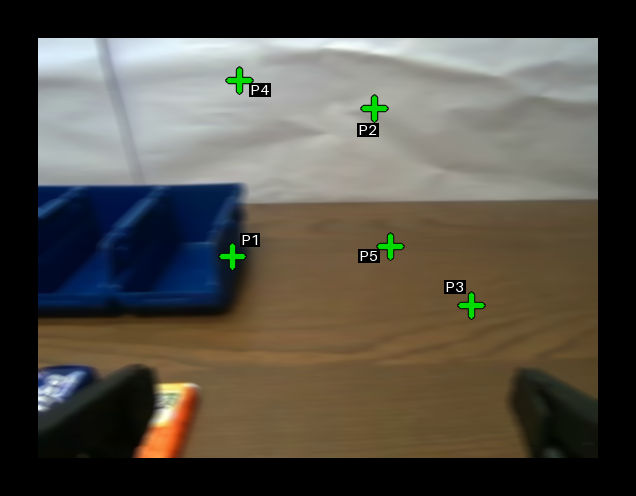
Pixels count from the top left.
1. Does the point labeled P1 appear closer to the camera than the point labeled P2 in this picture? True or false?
true
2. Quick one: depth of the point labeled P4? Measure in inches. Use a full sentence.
The camera's distance to the point labeled P4 comes out to 20.2 in.
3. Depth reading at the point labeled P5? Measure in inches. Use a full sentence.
The point labeled P5 lies at roughly 19.3 in from the camera.
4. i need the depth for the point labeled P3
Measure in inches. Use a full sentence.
From the viewpoint of this photo, the point labeled P3 is 15.0 in away.
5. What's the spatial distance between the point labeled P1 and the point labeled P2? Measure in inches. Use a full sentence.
In the real scene, the point labeled P1 and the point labeled P2 are separated by 11.3 in, point to point.
